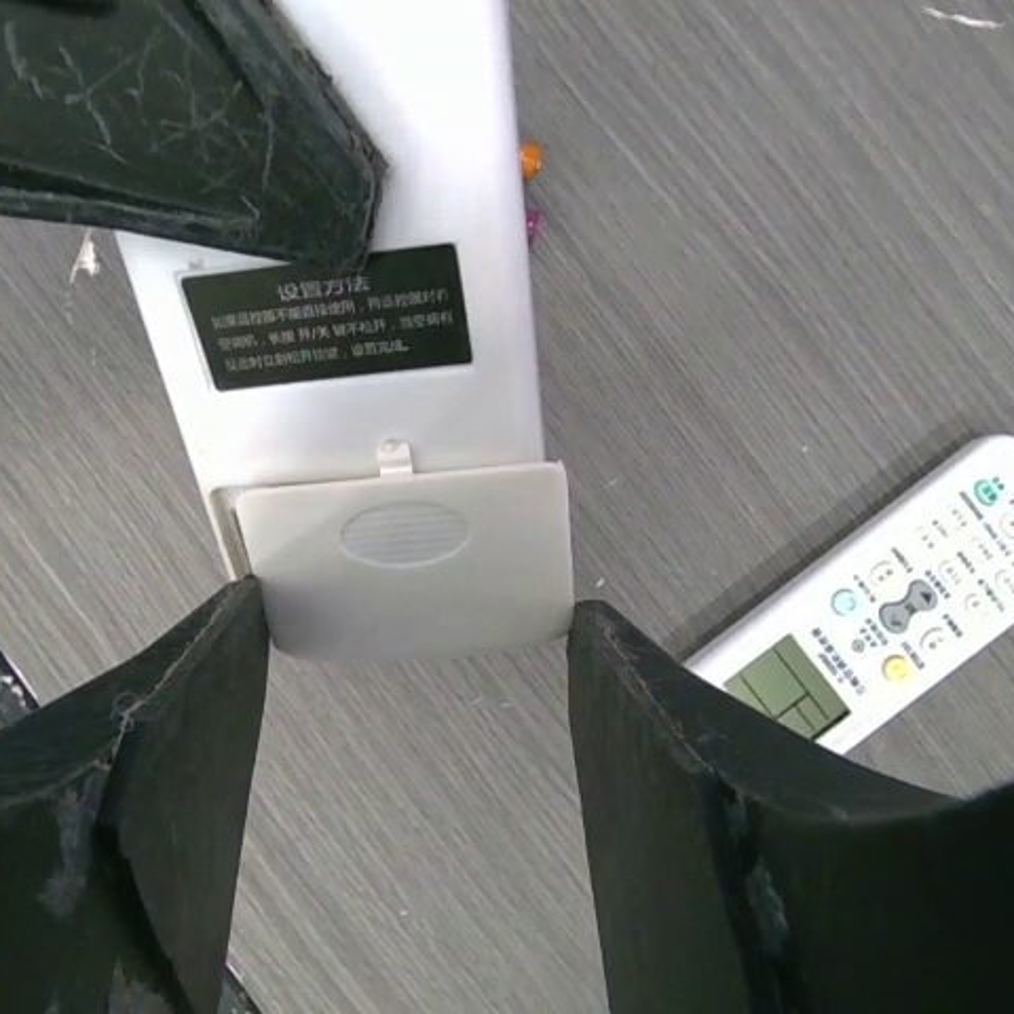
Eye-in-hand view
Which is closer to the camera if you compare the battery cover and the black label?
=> The black label.
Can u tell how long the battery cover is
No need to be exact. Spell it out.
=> Five centimetres.
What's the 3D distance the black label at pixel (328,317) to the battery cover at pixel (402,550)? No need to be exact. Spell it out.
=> Four centimetres.
